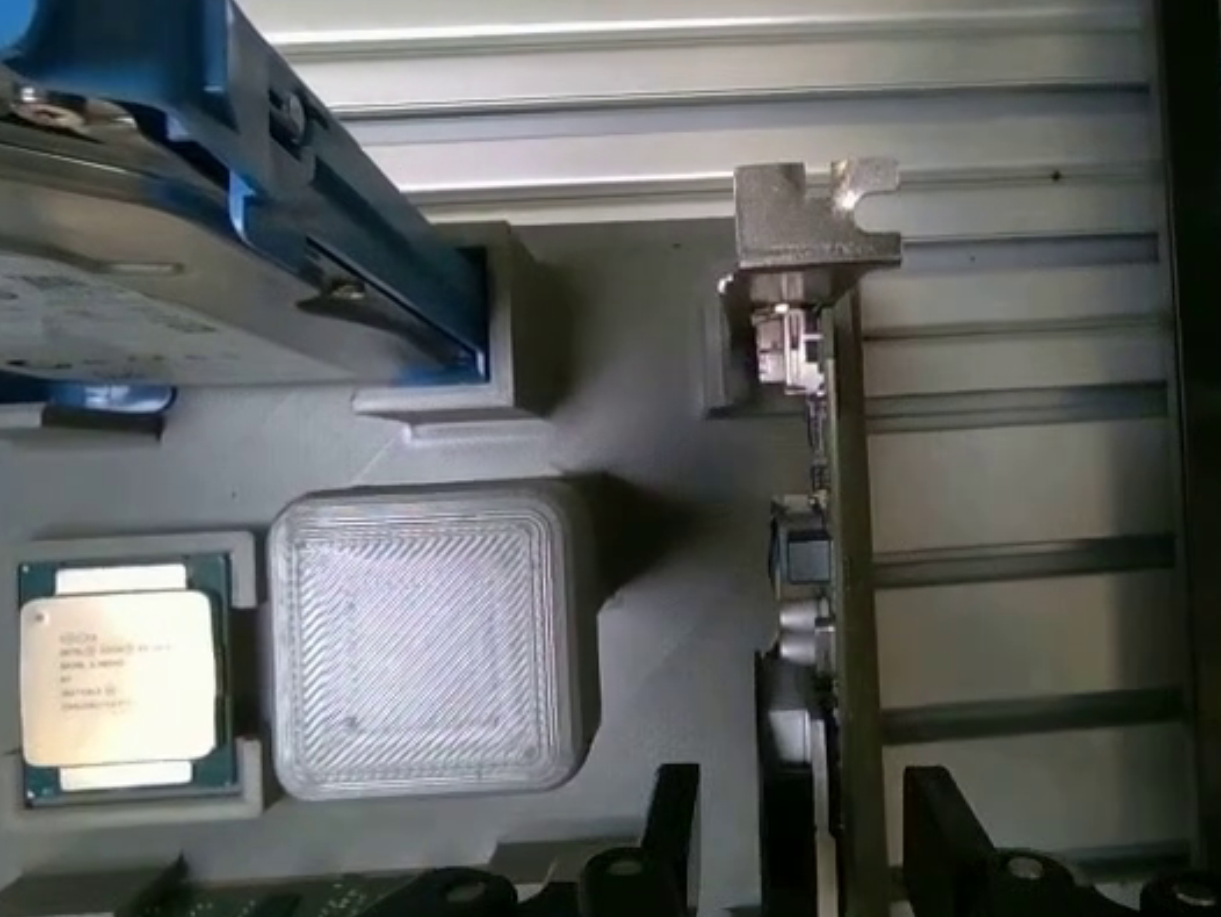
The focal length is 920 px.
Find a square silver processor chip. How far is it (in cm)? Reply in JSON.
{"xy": [117, 662], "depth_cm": 20.2}
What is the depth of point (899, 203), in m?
0.236
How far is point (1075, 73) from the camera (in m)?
0.239
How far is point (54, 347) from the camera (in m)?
0.156
